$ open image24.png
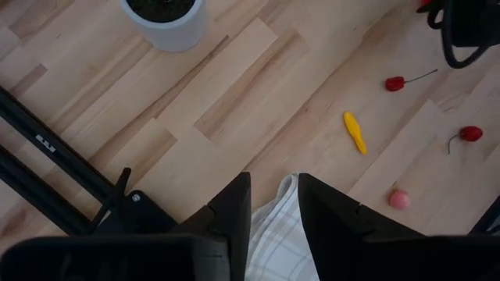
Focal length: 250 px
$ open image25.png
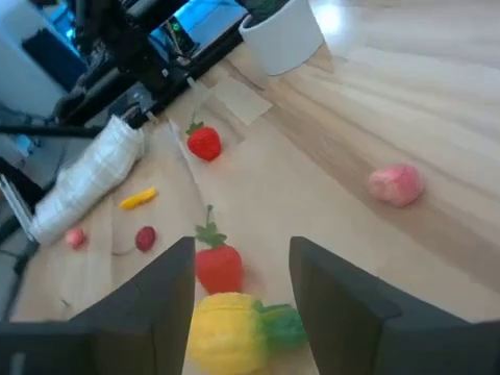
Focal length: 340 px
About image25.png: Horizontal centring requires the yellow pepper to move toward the right.
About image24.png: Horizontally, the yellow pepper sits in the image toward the right.
